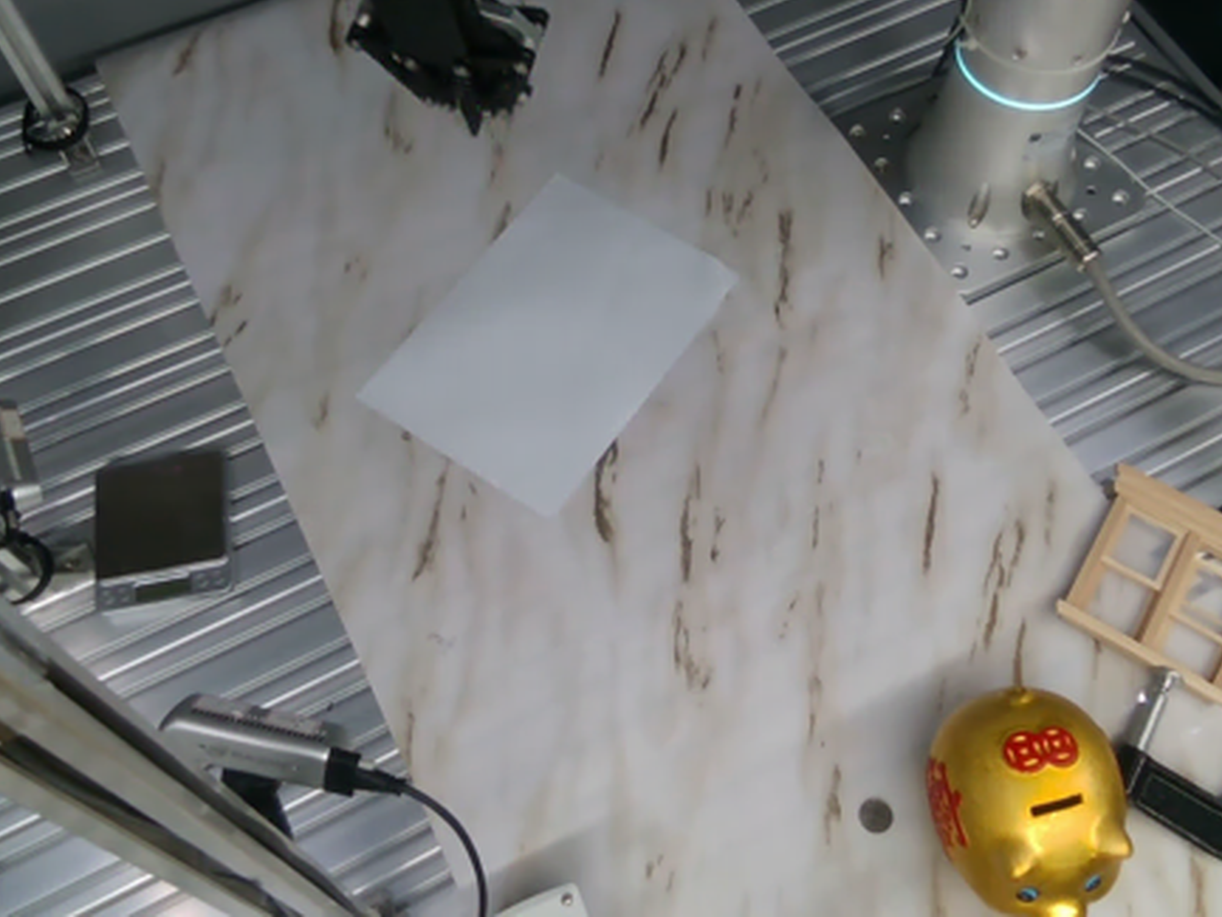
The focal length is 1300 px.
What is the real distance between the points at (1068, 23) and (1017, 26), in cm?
3.9
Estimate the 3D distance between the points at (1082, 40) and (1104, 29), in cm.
1.9
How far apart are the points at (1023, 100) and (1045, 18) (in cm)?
9.0
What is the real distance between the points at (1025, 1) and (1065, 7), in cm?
3.0
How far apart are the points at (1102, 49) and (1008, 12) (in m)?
0.088
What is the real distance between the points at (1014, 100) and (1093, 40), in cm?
8.1
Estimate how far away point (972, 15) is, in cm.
105.5
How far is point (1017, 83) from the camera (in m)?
1.056
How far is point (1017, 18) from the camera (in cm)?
100.5
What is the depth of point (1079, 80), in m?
1.056
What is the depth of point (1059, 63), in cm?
103.0
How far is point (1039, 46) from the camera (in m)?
1.016
